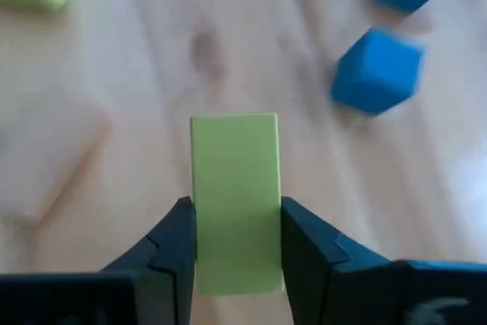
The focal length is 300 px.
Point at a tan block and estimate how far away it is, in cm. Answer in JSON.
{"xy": [44, 164], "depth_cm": 15.0}
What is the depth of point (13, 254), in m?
0.140
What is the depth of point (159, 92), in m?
0.165
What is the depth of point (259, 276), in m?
0.097
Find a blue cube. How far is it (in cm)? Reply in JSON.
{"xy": [374, 70], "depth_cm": 14.7}
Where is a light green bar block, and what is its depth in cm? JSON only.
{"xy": [235, 183], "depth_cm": 10.1}
